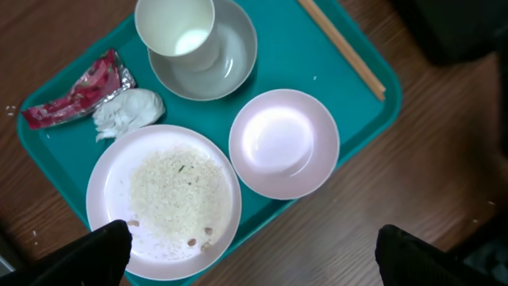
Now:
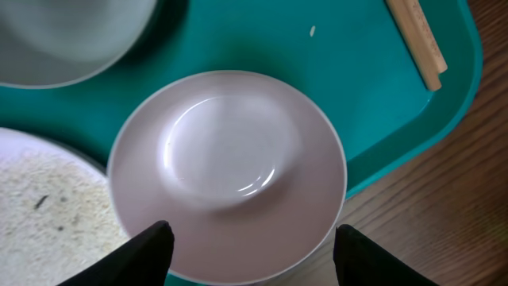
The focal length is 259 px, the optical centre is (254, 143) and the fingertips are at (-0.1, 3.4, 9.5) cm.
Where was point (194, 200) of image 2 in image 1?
[259, 168]
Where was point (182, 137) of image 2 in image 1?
[254, 134]
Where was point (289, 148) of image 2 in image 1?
[309, 136]
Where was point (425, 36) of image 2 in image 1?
[370, 76]
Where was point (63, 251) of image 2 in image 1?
[189, 197]
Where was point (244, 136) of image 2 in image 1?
[285, 132]
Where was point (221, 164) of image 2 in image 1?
[274, 148]
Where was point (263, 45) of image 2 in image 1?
[291, 85]
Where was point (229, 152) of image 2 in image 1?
[278, 142]
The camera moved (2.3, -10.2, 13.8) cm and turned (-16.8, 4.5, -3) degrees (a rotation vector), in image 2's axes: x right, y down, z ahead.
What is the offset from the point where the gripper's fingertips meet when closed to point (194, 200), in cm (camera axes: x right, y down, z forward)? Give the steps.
In image 1: (259, 168)
Lens distortion: small
Corrected for the turn = (259, 168) rotated by (16.8, -4.5, 3) degrees = (239, 91)
Shift in y = 91 - 200 = -109 px
Pixels from centre = 91 - 143 = -52 px
Depth = (focal length * move down - pixels from centre * move ahead) / shift = (259 * (-10.2) - (-52) * 13.8) / (-109) = (-2641.8 - (-717.6)) / (-109) = -1924.2 / (-109) = 17.7 cm
Right of the camera = (x - centre x) * depth / focal length = (194 - 254) * 17.7 / 259 = -4.1 cm
Down from the camera = (y - centre y) * depth / focal length = (200 - 143) * 17.7 / 259 = 3.9 cm
Offset = (right, down, depth) - fingertips = (-4.1, 3.9, 17.7) - (-0.1, 3.4, 9.5) = (-4.0, 0.5, 8.2) cm
Between the fingers? no
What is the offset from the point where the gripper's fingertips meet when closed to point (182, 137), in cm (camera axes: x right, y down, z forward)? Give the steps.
In image 1: (254, 134)
Lens distortion: small
Corrected for the turn = (254, 134) rotated by (16.8, -4.5, 3) degrees = (235, 54)
Shift in y = 54 - 137 = -83 px
Pixels from centre = 54 - 143 = -89 px
Depth = (focal length * move down - pixels from centre * move ahead) / shift = (259 * (-10.2) - (-89) * 13.8) / (-83) = (-2641.8 - (-1228.2)) / (-83) = -1413.6 / (-83) = 17.0 cm
Right of the camera = (x - centre x) * depth / focal length = (182 - 254) * 17.0 / 259 = -4.7 cm
Down from the camera = (y - centre y) * depth / focal length = (137 - 143) * 17.0 / 259 = -0.4 cm
Offset = (right, down, depth) - fingertips = (-4.7, -0.4, 17.0) - (-0.1, 3.4, 9.5) = (-4.6, -3.8, 7.5) cm
Between the fingers? no
